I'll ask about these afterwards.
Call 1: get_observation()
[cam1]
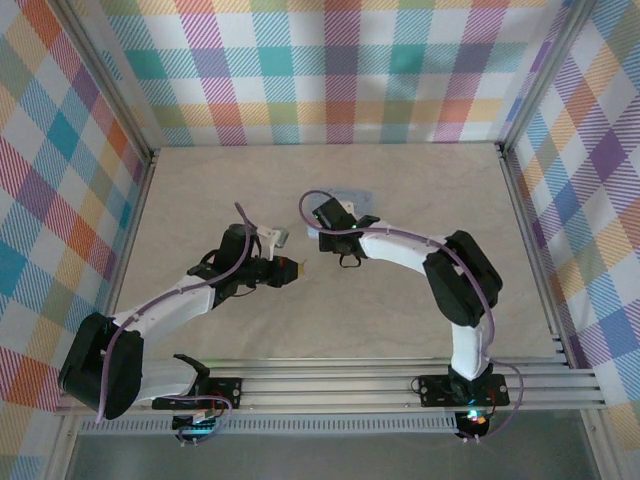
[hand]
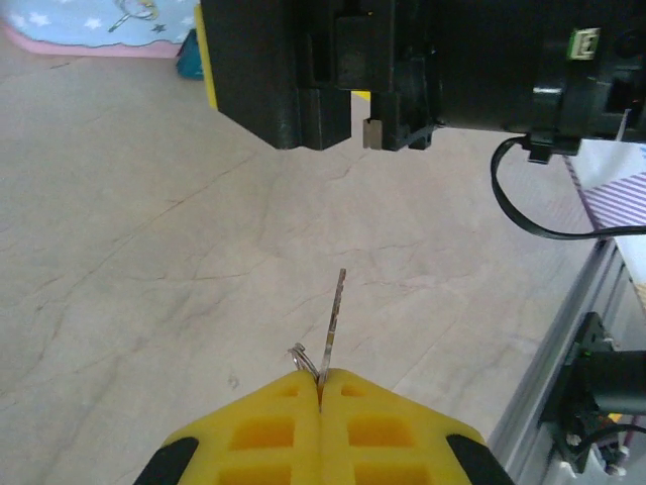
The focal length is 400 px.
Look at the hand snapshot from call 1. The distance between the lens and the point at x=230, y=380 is 7.7 in.
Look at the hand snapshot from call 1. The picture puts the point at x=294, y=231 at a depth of 9.5 in.
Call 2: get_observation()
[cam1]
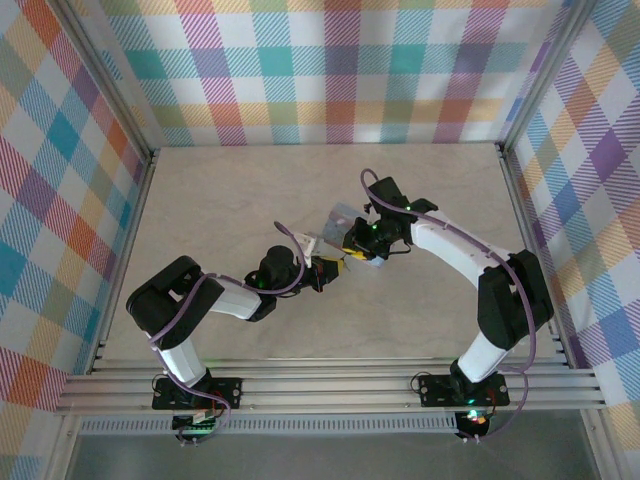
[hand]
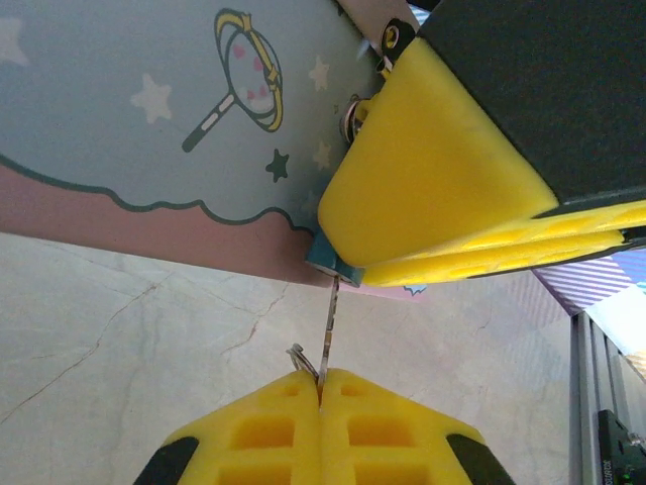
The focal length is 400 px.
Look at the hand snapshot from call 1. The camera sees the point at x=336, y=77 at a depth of 4.5 in.
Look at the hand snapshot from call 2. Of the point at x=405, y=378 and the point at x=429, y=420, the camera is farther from the point at x=405, y=378.
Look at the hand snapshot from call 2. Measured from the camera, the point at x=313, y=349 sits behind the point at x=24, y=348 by 3.3 in.
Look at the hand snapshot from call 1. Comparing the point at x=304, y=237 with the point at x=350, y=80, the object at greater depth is the point at x=304, y=237.
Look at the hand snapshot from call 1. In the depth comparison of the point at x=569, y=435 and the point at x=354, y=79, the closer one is the point at x=354, y=79.
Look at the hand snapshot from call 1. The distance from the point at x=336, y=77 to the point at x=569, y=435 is 16.2 in.
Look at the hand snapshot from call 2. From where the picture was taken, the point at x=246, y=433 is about 2.8 in away.
